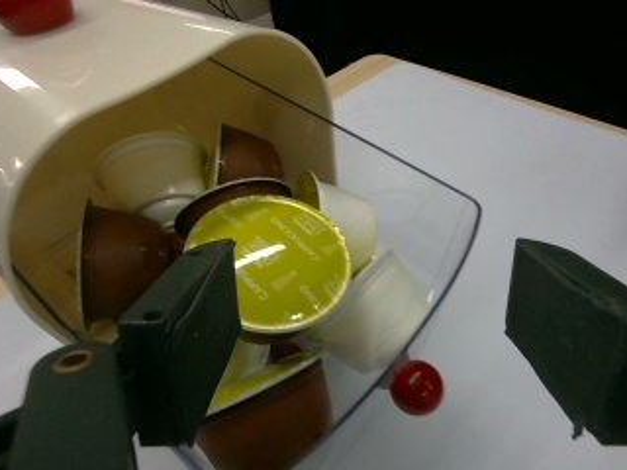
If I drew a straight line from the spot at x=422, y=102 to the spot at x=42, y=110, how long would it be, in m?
0.444 m
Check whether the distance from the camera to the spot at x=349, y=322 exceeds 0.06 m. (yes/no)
yes
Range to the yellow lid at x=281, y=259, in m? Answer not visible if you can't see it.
0.137 m
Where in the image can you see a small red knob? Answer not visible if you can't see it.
x=416, y=386
